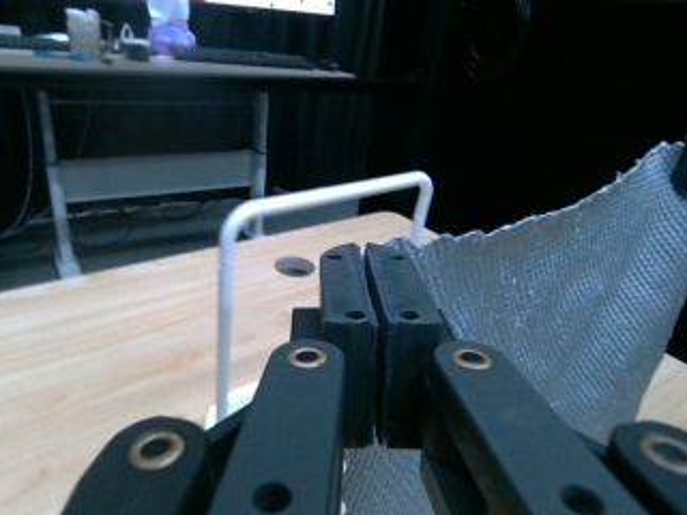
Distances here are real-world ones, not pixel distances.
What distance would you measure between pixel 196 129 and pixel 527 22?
1318 mm

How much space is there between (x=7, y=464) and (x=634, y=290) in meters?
0.37

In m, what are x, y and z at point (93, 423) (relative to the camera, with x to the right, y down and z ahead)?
(-0.181, 0.121, 0.325)

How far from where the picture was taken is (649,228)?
0.21 meters

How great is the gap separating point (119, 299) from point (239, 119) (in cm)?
177.8

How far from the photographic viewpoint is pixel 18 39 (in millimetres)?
1162

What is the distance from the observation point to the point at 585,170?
133.9cm

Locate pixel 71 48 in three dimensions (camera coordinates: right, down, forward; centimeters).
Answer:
(-65.4, -50.4, 107.7)

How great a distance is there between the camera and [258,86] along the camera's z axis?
1.18m

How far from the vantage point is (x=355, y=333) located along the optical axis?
3.06 inches

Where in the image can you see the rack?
[230,280]

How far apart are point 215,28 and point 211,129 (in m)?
0.41

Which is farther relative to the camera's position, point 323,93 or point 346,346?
point 323,93

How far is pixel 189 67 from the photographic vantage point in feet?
3.95

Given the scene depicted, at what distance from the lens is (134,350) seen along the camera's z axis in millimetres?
399

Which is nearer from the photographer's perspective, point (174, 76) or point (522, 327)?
point (522, 327)

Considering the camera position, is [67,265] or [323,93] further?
[67,265]

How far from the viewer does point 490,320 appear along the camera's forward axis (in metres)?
0.18
